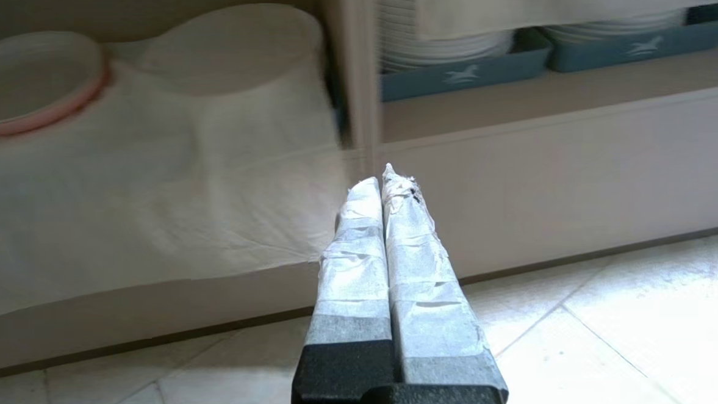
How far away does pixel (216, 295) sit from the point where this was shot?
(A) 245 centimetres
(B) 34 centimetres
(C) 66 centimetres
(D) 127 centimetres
(C) 66 centimetres
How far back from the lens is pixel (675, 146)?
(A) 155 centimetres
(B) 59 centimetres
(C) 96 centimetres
(B) 59 centimetres
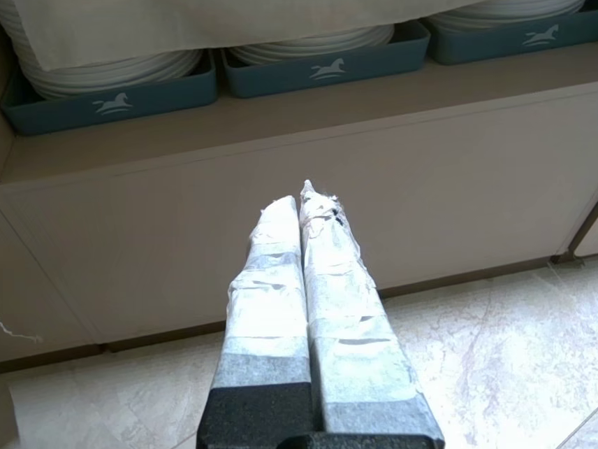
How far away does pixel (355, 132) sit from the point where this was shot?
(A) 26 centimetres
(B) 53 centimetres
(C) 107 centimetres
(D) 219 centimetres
(B) 53 centimetres
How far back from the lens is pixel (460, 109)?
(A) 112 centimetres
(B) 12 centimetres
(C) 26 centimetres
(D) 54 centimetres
(D) 54 centimetres
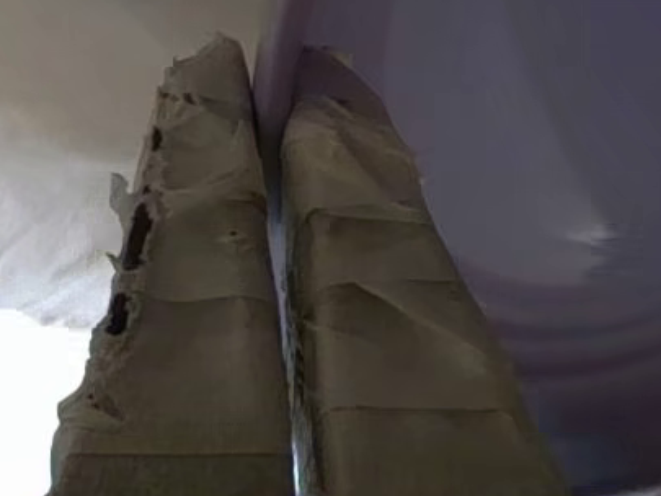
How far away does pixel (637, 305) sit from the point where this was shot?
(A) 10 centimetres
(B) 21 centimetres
(B) 21 centimetres
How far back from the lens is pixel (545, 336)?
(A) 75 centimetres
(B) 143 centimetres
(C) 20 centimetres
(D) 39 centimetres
(C) 20 centimetres
